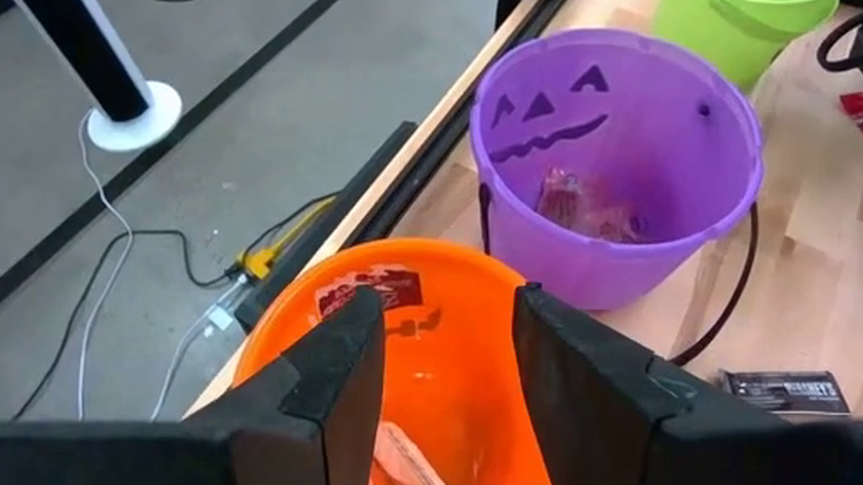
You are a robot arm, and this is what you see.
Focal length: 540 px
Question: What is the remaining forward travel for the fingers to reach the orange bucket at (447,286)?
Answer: 0.184 metres.

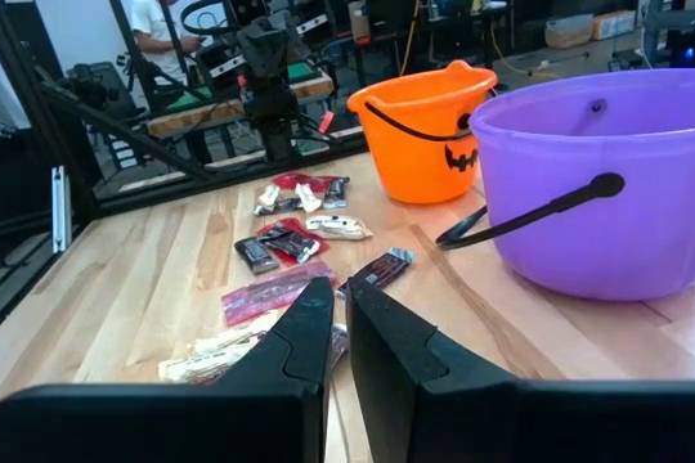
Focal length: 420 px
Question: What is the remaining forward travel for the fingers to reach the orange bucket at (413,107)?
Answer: 0.346 metres.

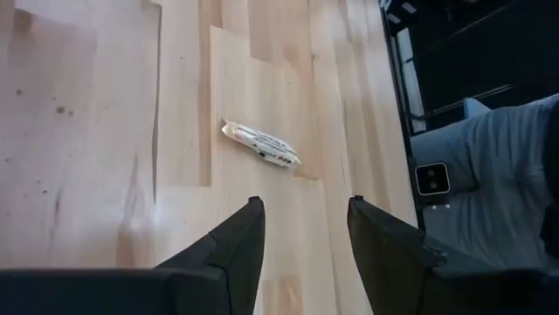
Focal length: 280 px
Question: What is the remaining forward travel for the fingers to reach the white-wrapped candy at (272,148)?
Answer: 0.153 metres.

